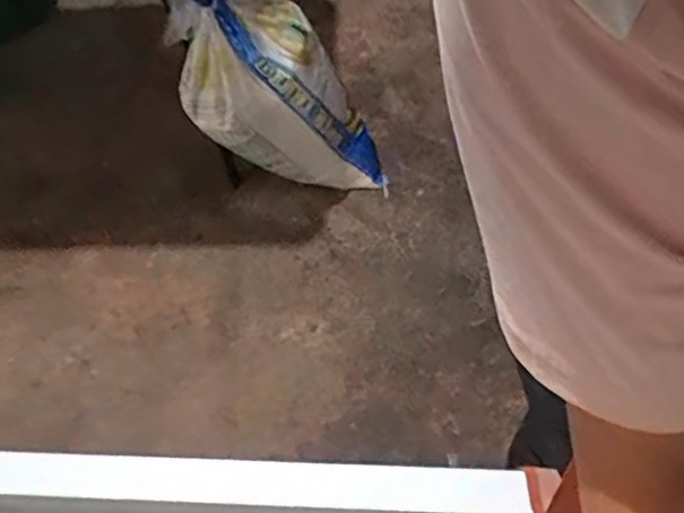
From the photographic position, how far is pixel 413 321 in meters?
1.42

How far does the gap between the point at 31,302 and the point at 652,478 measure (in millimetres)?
1381

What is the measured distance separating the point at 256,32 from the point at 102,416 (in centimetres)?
77.0

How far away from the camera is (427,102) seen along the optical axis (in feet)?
5.60

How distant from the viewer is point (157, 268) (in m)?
1.50

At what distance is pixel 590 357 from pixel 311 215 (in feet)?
4.36

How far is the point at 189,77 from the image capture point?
1290 mm

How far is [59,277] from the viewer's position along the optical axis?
4.813 feet

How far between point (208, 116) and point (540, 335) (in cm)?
112.4

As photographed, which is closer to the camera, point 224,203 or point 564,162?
point 564,162

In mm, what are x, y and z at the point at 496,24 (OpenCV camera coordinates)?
(43, -64, 195)

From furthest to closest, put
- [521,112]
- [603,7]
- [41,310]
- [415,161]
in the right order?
[415,161], [41,310], [521,112], [603,7]

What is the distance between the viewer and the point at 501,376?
1.33 metres

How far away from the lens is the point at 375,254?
4.884 ft

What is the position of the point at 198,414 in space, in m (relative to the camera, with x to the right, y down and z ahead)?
(-0.267, 0.293, 1.319)

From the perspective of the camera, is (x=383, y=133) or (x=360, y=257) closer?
(x=360, y=257)

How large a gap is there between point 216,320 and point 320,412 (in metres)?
0.28

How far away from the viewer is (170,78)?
5.629 ft

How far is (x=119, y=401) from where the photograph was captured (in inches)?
53.43

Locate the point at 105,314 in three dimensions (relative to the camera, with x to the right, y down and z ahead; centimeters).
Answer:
(-47.3, 11.7, 142.5)

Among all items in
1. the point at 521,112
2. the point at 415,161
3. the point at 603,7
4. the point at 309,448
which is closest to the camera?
the point at 603,7

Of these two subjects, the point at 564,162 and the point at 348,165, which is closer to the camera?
the point at 564,162

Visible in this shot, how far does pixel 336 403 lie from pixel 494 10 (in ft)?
3.94
